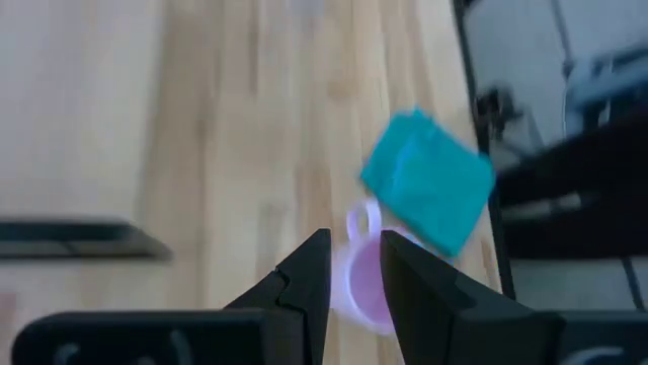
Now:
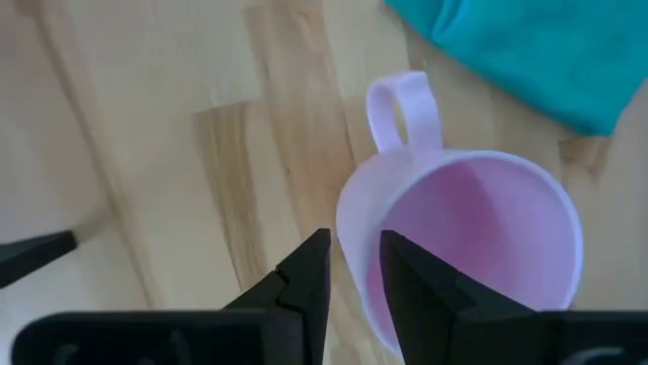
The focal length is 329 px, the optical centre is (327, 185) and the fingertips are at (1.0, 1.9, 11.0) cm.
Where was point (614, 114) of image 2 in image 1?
[460, 244]
